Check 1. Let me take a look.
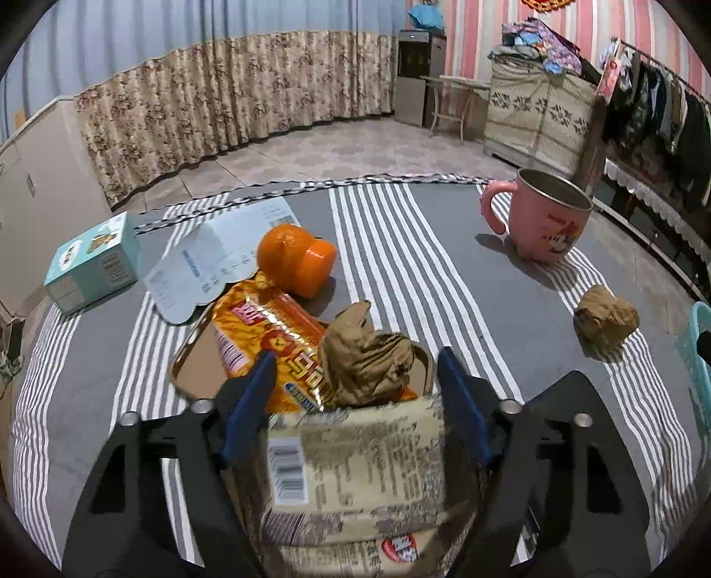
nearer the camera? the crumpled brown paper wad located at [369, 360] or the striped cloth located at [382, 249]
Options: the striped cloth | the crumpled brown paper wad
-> the crumpled brown paper wad
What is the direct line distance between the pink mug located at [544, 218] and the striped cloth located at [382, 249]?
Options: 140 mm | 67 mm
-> 140 mm
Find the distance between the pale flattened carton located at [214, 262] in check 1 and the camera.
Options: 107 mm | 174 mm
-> 174 mm
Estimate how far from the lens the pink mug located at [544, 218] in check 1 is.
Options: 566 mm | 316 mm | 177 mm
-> 177 mm
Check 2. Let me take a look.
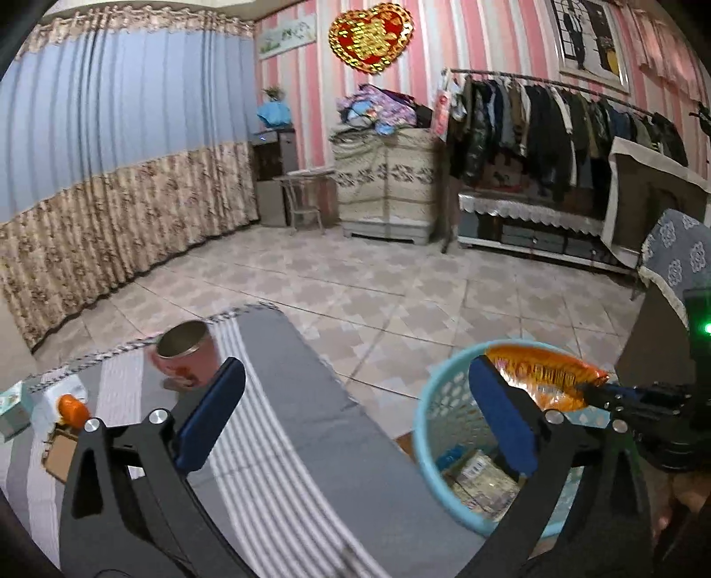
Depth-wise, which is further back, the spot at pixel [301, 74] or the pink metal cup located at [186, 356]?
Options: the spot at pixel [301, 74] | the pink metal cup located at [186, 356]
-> the spot at pixel [301, 74]
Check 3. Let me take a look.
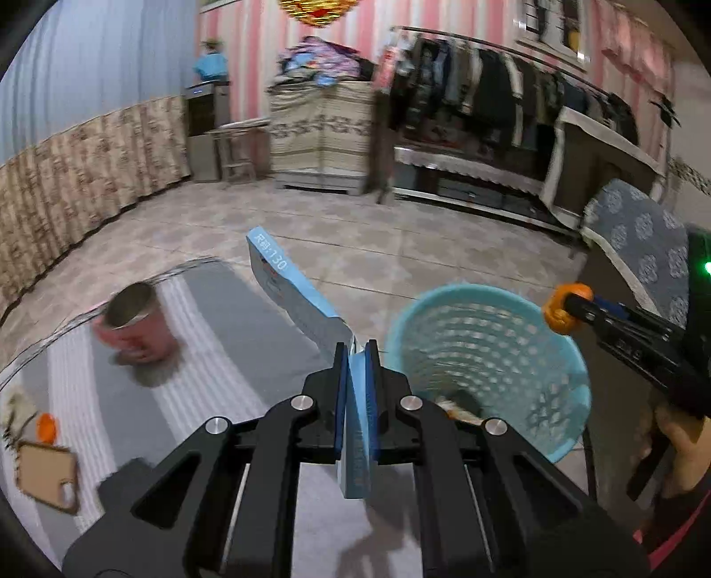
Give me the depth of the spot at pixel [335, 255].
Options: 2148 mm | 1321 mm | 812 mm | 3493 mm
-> 1321 mm
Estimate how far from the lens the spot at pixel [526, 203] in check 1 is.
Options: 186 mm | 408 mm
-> 186 mm
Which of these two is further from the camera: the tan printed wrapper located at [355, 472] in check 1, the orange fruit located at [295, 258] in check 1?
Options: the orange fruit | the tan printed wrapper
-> the orange fruit
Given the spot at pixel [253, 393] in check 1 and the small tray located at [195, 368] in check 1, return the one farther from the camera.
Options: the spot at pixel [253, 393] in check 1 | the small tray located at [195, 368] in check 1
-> the small tray located at [195, 368] in check 1
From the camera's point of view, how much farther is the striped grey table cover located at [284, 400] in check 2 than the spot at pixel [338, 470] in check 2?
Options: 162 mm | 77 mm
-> 77 mm
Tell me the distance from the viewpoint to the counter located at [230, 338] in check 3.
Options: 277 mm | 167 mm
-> 277 mm
